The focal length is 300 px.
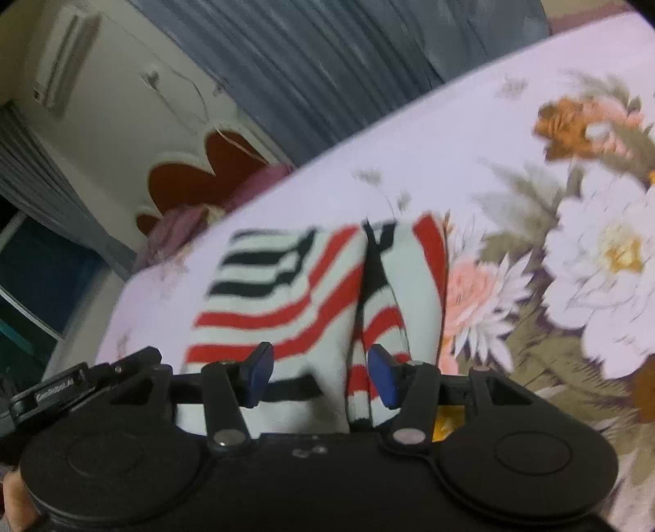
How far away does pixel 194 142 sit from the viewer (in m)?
1.642

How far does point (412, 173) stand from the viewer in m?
0.312

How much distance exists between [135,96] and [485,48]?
1.964 meters

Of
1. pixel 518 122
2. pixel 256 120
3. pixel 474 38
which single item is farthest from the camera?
pixel 256 120

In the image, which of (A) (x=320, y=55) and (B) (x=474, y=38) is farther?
(A) (x=320, y=55)

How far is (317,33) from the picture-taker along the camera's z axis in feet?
3.517

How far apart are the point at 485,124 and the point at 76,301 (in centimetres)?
251.2

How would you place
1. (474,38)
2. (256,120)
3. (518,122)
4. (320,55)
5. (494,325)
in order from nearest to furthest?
1. (494,325)
2. (518,122)
3. (474,38)
4. (320,55)
5. (256,120)

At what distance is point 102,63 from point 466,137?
2.179 metres

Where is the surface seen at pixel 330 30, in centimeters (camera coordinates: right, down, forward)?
(4.8, -112.6, 105.1)

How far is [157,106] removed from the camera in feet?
4.801

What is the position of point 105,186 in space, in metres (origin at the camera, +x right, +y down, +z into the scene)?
(-1.792, -0.736, 1.969)

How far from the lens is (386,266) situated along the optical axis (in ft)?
0.808

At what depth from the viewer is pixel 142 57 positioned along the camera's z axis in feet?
3.948

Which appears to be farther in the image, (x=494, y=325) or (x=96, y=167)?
(x=96, y=167)

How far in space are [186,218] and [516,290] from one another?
1.741m

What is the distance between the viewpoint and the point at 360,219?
1.060 ft

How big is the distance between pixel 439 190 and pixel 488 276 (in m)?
0.116

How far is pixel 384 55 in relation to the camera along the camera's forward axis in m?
1.114

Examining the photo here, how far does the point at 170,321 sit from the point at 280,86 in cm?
129.7

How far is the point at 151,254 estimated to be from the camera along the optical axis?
59.46 inches

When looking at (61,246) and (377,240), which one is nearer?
(377,240)

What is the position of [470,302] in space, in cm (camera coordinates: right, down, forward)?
(10.1, 1.8, 18.5)
